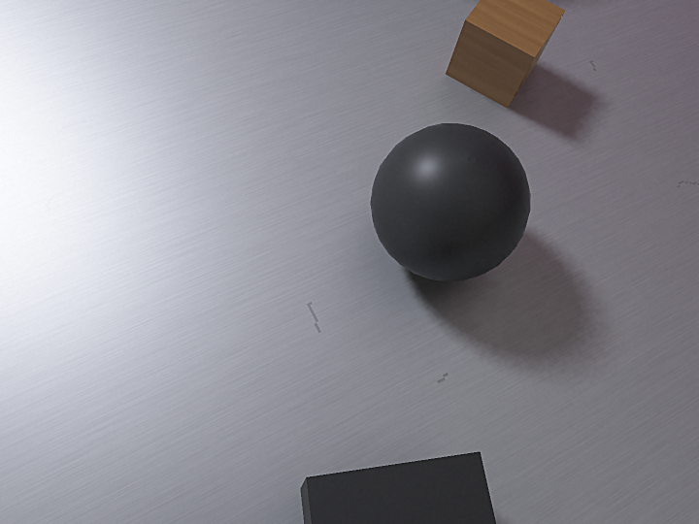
1. Is the block located at <502, 46> farther from the camera than the ball located at <450, 202>, or is it the other way around?
the block
2. Estimate the camera's range to the spot at <51, 126>.
18.6 cm
3. Report the depth value at the spot at <680, 22>.
23.5 cm
